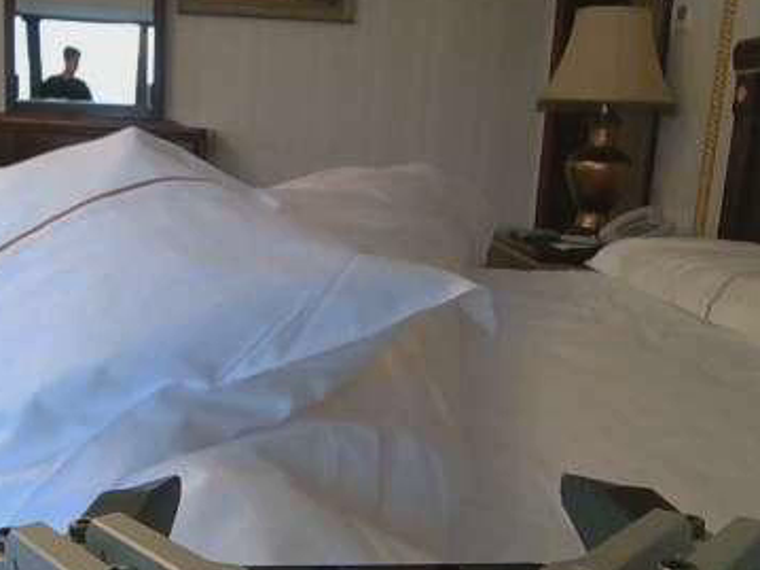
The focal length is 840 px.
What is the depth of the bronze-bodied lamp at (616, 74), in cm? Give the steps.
Actual size ~ 58.3 cm
Edge pixels: (570, 188), (643, 10)
Apparent size = sqrt((643 - 570)**2 + (188 - 10)**2) = 192 px
Depth = focal length * actual size / apparent size = 840 * 58.3 / 192 = 255.1 cm
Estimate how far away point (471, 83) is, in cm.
387.5
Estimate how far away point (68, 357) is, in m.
0.440
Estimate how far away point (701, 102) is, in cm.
249.7
